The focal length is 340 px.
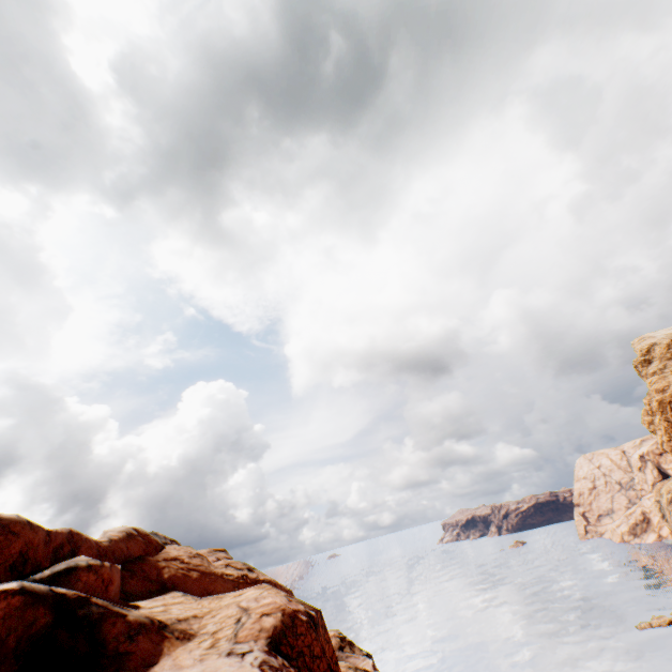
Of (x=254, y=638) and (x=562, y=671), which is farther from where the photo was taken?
(x=562, y=671)

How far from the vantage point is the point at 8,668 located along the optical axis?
12964 mm

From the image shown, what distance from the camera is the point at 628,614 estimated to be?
208 feet

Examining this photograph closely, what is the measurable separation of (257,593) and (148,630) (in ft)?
23.0

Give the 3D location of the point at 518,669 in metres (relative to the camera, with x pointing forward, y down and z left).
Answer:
(55.70, 54.46, -29.69)

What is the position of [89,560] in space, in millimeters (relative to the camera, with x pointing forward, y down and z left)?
(20070, 13303, 14637)

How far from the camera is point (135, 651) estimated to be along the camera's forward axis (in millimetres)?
15756

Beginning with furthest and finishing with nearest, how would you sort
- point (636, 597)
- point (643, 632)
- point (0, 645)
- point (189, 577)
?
point (636, 597) → point (643, 632) → point (189, 577) → point (0, 645)

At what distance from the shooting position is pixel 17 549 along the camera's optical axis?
19069 millimetres

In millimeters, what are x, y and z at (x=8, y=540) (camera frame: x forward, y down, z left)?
(18821, 11422, 18270)

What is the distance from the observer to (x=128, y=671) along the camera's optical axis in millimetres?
14689

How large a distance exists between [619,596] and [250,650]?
93.8 m

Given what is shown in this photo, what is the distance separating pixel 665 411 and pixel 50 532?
7386 cm

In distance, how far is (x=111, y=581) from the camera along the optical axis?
69.0 ft

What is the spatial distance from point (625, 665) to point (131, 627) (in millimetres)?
69610

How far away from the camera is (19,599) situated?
1414 centimetres

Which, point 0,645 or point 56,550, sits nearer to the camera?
point 0,645

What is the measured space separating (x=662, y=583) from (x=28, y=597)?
358 feet

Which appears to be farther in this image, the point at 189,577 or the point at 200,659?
the point at 189,577

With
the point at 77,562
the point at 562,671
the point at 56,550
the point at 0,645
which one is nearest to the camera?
the point at 0,645

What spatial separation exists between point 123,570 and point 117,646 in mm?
11480

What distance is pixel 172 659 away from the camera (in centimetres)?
1583

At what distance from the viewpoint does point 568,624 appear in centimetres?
6630
